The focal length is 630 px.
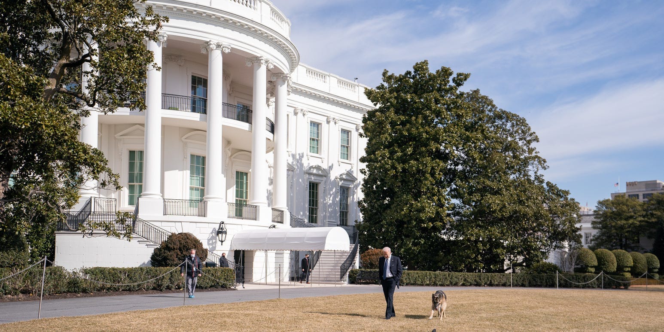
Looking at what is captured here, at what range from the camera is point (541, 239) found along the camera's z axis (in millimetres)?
36812

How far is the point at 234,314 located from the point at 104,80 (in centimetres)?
672

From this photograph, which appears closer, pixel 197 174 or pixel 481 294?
pixel 481 294

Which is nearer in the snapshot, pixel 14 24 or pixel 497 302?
pixel 14 24

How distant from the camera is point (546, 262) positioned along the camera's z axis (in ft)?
125

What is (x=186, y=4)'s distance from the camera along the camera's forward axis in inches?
1195

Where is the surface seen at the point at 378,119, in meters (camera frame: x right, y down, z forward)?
(2.71, -2.72, 36.50)

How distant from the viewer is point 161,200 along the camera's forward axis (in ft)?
96.4

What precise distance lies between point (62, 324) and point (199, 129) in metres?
21.1

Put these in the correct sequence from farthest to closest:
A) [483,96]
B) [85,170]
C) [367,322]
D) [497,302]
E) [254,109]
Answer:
[483,96] > [254,109] > [497,302] > [85,170] > [367,322]

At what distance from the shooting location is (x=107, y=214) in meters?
28.1

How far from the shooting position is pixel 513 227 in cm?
3588

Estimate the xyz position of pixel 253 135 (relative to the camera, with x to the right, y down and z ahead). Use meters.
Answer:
(-4.14, -1.62, 33.00)

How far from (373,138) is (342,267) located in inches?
306

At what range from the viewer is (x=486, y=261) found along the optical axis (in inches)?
1447

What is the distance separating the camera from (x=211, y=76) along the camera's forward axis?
31109mm

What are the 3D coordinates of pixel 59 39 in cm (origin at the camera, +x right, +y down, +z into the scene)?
(-766, -356, 1770)

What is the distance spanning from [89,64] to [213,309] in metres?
6.93

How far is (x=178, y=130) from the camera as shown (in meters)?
33.1

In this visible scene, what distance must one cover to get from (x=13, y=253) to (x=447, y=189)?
2271 centimetres

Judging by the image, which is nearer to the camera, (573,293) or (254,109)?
(573,293)

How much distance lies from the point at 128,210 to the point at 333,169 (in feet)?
59.0

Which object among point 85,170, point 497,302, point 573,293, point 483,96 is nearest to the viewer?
point 85,170
